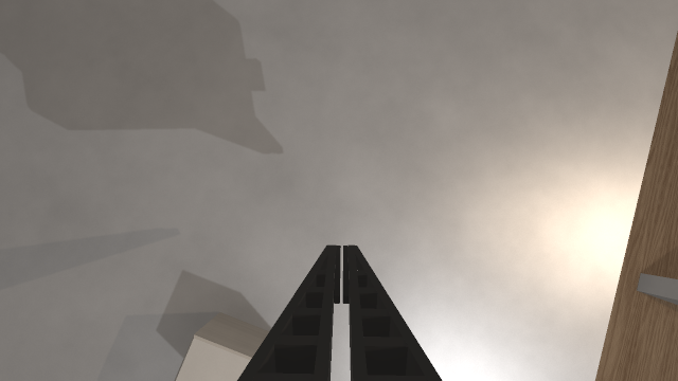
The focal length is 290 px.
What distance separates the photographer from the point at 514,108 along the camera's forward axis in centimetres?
24.4

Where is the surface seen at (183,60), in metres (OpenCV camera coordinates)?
(-0.127, -0.106, 0.239)

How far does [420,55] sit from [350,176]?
0.392 ft

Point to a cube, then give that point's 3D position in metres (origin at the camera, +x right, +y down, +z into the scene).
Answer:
(220, 350), at (-0.071, 0.096, 0.175)

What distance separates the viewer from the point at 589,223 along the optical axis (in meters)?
0.237

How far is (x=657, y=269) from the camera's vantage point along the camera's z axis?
3.730 ft

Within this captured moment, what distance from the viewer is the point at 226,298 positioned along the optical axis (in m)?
0.221

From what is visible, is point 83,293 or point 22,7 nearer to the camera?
point 83,293

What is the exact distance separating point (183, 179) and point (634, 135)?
37.3 cm

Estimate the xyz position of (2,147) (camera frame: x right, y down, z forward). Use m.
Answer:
(-0.262, -0.033, 0.227)

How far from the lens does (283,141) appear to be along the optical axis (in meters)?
0.235

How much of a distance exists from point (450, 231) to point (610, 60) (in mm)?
206

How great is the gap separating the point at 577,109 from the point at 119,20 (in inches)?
15.37

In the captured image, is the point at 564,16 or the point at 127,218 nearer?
the point at 127,218

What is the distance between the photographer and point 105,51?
0.778 ft

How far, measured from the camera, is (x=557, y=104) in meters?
0.246

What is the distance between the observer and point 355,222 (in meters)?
0.230
